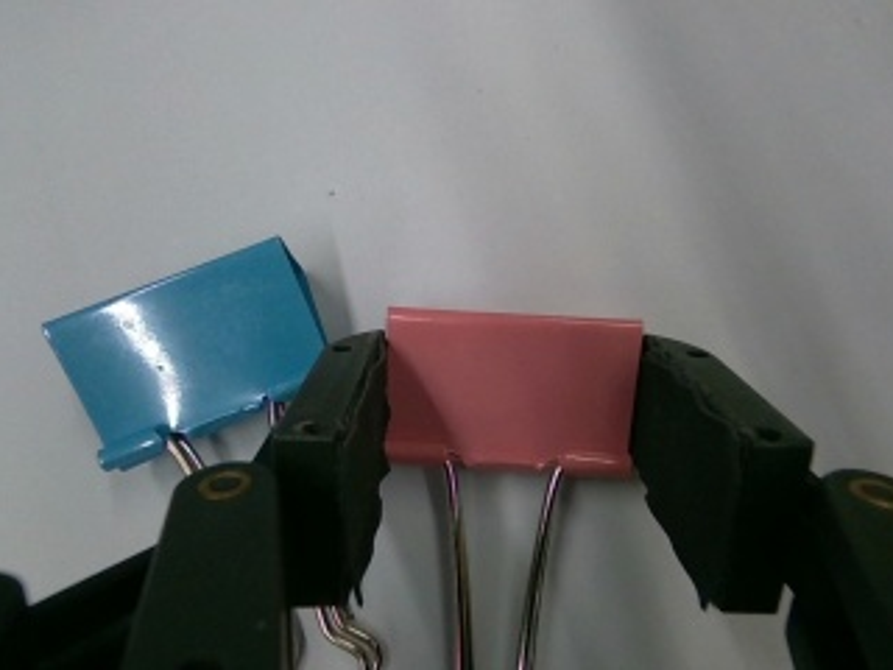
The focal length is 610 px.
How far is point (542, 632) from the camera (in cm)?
10.1
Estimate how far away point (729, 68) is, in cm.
13.6
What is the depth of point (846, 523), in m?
0.058
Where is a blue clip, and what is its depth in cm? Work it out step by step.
Position in the image: (191, 347)
Edge pixels: (87, 409), (319, 321)
Apparent span = √((319 - 87)² + (409 - 321)²) = 248 px
Real span ≈ 4.0 cm
Distance = focal length × real span / apparent span = 610 × 4.0 / 248 = 9.8 cm
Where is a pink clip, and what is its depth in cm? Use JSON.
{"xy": [509, 386], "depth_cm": 8.9}
